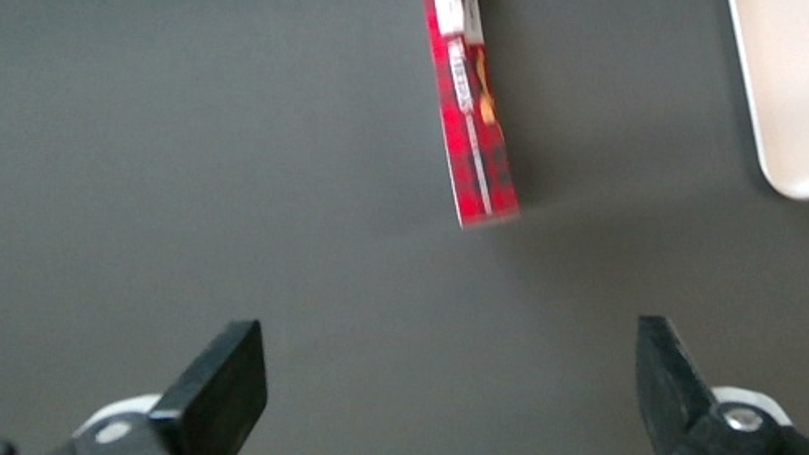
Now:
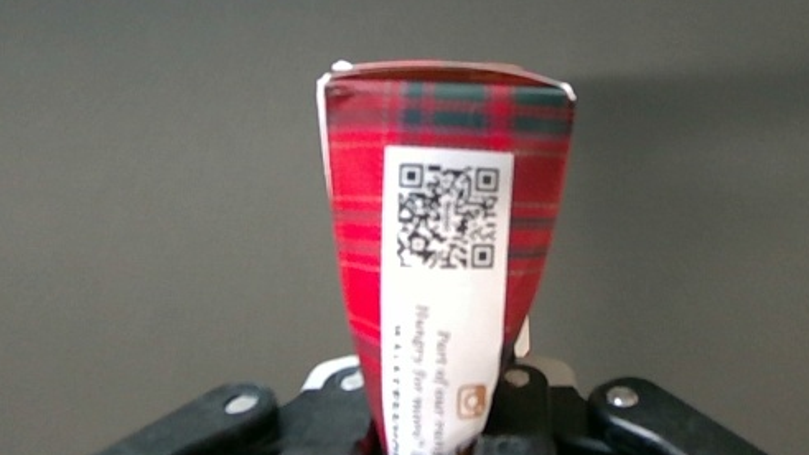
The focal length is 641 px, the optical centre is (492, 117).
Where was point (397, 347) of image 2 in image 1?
moved
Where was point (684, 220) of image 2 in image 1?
[603, 32]
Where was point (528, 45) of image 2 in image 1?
out of view
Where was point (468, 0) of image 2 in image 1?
out of view
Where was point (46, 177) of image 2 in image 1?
[181, 45]
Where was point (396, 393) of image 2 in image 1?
moved
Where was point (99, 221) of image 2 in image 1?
[219, 71]
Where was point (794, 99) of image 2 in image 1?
out of view
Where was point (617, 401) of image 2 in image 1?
on the gripper
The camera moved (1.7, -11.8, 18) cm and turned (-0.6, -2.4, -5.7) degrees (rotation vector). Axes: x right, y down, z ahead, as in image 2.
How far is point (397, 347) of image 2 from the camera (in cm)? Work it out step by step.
Match in image 1: it moved, so can't triangulate
Depth by eye ≈ 9.4 cm
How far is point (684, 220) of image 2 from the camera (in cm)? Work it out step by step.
Match in image 1: (603, 32)
Lens distortion: small
Corrected for the turn = (603, 32) rotated by (0.6, 2.4, 5.7) degrees = (639, 37)
Shift in y = 37 - 220 = -183 px
Pixels from centre = 37 - 117 = -80 px
Depth = (focal length × move down - pixels from centre × move ahead) / shift = (641 × (-11.8) - (-80) × 18) / (-183) = (-7563.8 - (-1440)) / (-183) = -6123.8 / (-183) = 33.5 cm
